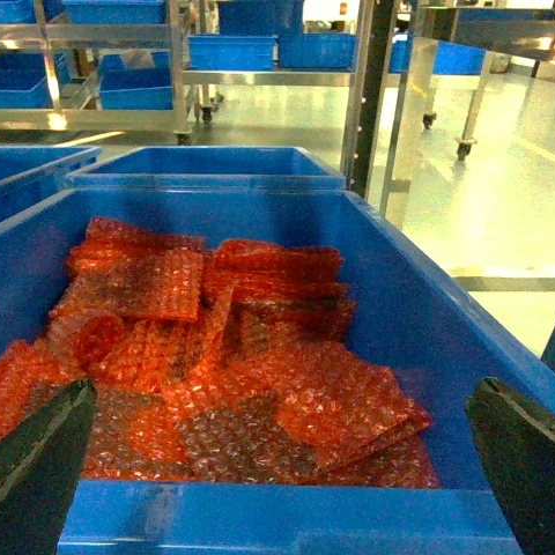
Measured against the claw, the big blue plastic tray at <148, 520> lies left.
